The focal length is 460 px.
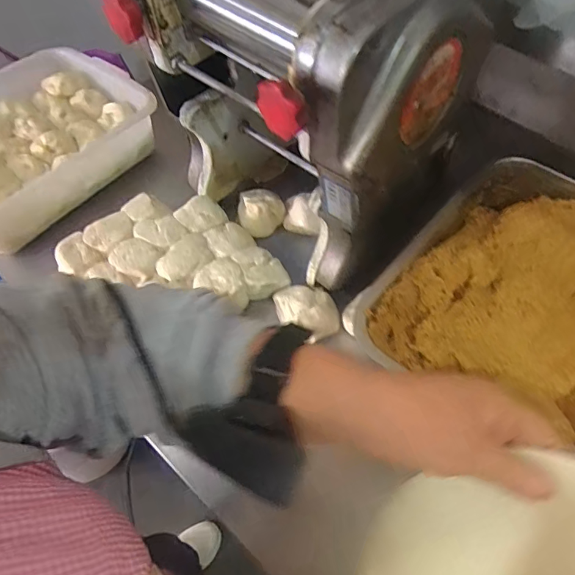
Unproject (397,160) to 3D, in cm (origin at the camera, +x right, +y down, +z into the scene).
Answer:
(10.8, -12.3, 44.7)

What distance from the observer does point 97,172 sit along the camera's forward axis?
69.5cm

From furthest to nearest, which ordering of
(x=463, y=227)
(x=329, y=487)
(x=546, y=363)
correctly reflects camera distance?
(x=329, y=487), (x=463, y=227), (x=546, y=363)

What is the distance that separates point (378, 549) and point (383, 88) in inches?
13.41

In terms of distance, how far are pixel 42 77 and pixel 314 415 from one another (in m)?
0.775

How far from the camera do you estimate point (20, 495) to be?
22.6 centimetres

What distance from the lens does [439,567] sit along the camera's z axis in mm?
256

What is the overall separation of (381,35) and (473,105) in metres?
0.589

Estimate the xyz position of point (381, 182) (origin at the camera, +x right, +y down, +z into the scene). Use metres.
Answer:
(0.091, -0.101, 0.443)

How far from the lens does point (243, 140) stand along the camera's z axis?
67.3cm

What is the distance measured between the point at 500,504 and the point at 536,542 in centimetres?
2.5

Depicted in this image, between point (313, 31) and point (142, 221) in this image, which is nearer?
point (313, 31)

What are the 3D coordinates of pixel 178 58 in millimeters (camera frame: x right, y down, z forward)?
(-114, -242, 506)

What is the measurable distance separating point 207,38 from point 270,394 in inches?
15.78

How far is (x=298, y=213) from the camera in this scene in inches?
26.49

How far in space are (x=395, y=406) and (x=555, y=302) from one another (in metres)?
0.334

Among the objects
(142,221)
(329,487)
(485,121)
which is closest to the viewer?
(142,221)

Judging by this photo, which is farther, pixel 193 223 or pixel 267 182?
pixel 267 182

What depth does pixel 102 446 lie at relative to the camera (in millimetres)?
328

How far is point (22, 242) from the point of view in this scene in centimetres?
69.2

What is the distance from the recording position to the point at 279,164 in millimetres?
749

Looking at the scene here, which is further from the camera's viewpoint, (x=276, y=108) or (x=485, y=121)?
(x=485, y=121)

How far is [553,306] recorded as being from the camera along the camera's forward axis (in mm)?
484
